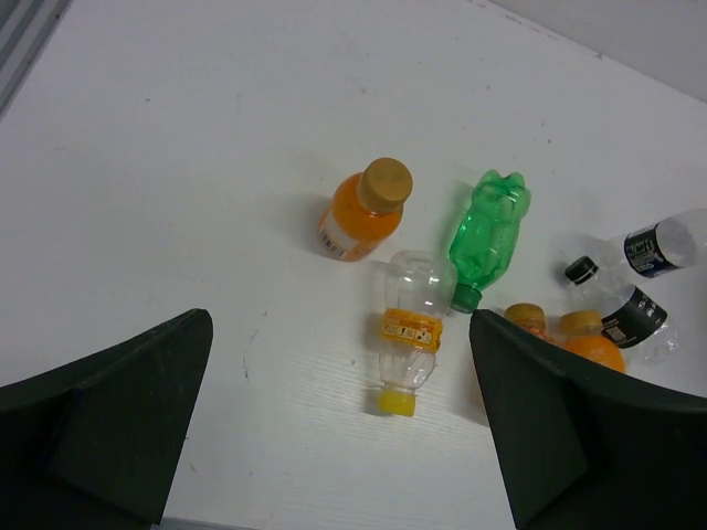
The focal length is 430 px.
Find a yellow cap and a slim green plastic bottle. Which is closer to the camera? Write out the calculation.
Yellow cap: pixel (393, 402), depth ≈ 37.1 cm
Slim green plastic bottle: pixel (482, 247), depth ≈ 43.0 cm
Depths: 37.1 < 43.0
Closer to the camera: yellow cap
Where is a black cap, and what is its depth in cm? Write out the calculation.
Position in the image: (582, 269)
Opposite edges: (571, 280), (591, 259)
Size in the image = √((591 − 571)² + (280 − 259)²) = 29 px
Actual size ≈ 3.2 cm
Distance from the camera = focal length × actual size ÷ size in the image = 430 × 3.2 ÷ 29 = 47.4 cm
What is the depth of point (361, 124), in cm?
48.4
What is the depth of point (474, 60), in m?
0.567
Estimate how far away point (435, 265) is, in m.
0.430
